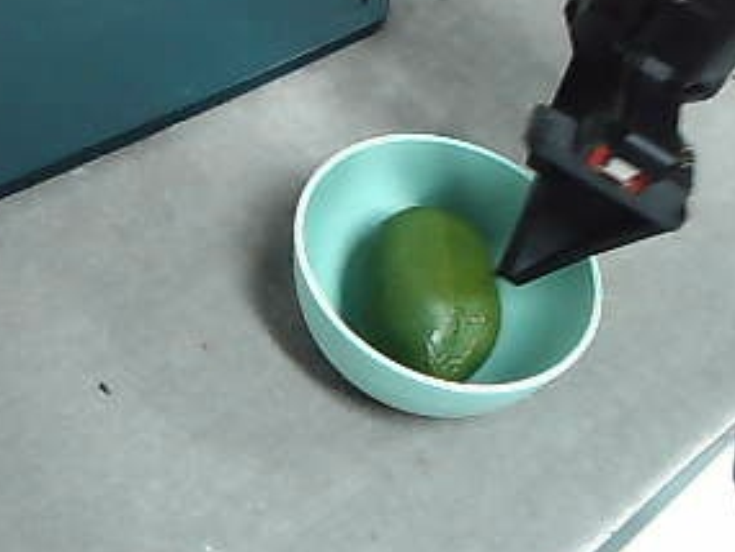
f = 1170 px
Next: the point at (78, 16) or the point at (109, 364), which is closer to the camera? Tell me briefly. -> Looks like the point at (109, 364).
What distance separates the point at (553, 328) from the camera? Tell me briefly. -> I'd estimate 464mm.
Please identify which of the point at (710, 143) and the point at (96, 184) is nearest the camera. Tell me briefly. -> The nearer one is the point at (96, 184).
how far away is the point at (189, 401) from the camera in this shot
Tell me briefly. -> I'd estimate 442mm.
